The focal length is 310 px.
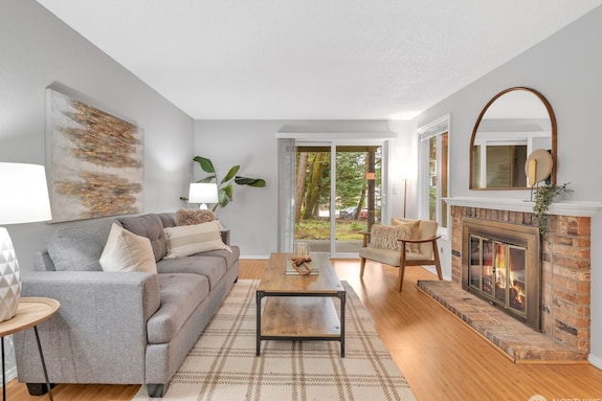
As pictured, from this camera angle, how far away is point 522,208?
264cm

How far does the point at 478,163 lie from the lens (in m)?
3.35

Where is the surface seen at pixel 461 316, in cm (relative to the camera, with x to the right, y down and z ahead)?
(143, 104, 285)

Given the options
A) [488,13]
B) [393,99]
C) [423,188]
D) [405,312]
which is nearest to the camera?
[488,13]

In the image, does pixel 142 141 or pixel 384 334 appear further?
pixel 142 141

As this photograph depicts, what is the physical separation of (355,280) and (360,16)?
9.87 feet

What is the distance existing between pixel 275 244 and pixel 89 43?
145 inches

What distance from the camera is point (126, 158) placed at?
3.04 metres

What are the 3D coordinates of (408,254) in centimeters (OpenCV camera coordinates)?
(130, 66, 380)

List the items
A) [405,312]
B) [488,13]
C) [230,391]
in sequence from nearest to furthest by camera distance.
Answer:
[230,391] → [488,13] → [405,312]

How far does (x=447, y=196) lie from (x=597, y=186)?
6.42 feet

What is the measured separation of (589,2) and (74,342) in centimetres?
378

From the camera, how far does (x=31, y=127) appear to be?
1942mm

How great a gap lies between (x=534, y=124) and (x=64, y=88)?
3.74m

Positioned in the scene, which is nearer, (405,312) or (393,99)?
(405,312)

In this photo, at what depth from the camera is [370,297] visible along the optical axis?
3.39 m

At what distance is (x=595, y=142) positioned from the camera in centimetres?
217

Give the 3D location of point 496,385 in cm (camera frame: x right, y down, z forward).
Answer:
(118, 112, 194)

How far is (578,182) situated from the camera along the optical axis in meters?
2.29

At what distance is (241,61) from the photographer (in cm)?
287

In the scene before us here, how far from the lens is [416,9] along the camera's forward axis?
210 centimetres

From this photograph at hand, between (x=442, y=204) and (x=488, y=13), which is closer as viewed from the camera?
(x=488, y=13)

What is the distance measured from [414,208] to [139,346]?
446 centimetres
